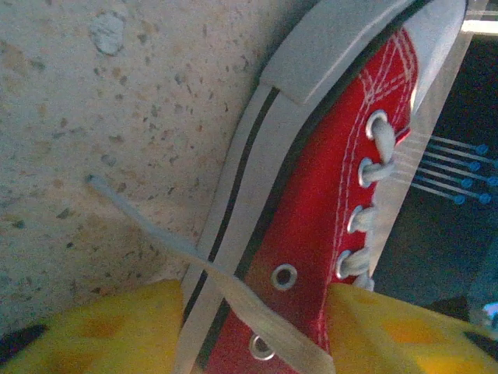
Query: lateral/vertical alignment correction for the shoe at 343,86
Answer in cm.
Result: That's 2.6 centimetres to the right and 5.9 centimetres up.
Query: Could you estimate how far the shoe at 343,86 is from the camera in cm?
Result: About 8.8 centimetres.
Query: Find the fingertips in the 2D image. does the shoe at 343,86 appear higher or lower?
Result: In the 2D image, the shoe at 343,86 appears higher than the fingertips.
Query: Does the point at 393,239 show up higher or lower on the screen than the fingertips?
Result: The point at 393,239 is higher in the frame.
